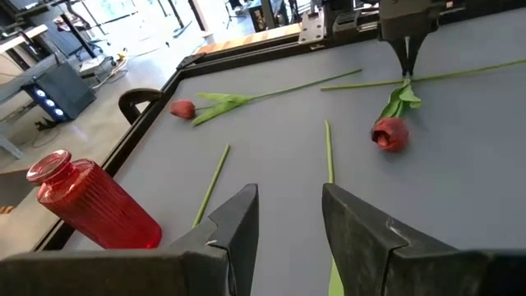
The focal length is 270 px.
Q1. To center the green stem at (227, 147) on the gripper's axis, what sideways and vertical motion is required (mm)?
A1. Shift 66 mm left and 71 mm down.

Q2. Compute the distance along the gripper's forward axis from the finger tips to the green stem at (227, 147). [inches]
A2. Still 10.3 in.

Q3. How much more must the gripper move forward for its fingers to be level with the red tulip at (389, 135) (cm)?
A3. The red tulip at (389, 135): 17.0 cm.

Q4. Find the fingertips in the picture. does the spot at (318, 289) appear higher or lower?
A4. The spot at (318, 289) is lower in the picture.

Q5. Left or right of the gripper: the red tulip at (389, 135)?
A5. For the red tulip at (389, 135), it's right.

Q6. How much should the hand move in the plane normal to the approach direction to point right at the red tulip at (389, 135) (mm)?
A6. Move the gripper 119 mm right and 24 mm down.

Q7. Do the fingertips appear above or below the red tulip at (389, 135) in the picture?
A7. The fingertips appear below the red tulip at (389, 135) in the picture.

